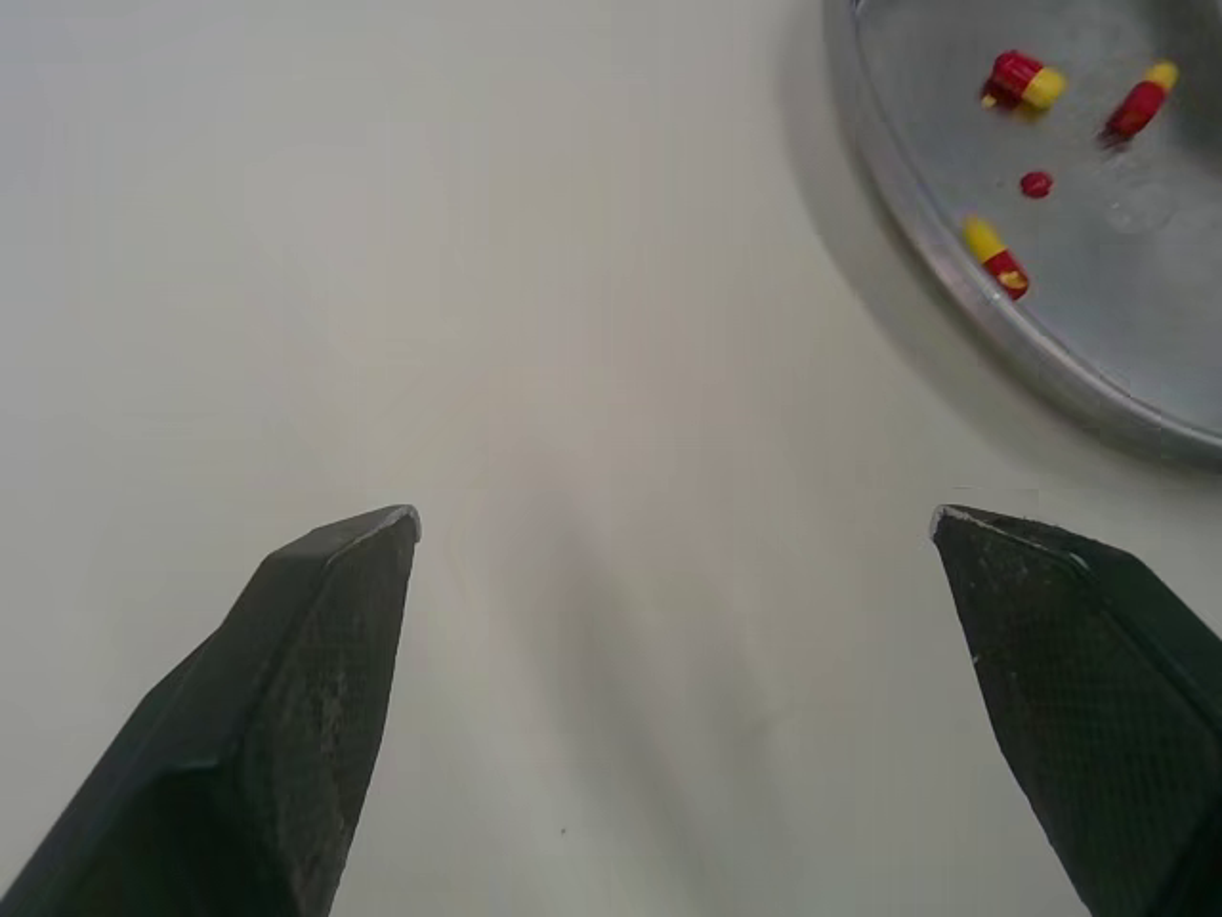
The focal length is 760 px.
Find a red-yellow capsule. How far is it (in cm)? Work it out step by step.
Location: (982, 239)
Endpoints: (967, 221), (1022, 294)
Size in pixels = sqrt((1022 - 967)**2 + (294 - 221)**2) = 91 px
Real size ~ 2.1 cm
Depth = focal length * real size / size in pixels = 760 * 2.1 / 91 = 17.5 cm
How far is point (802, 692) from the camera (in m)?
0.145
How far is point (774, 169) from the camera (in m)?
0.183
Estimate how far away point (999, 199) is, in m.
0.177
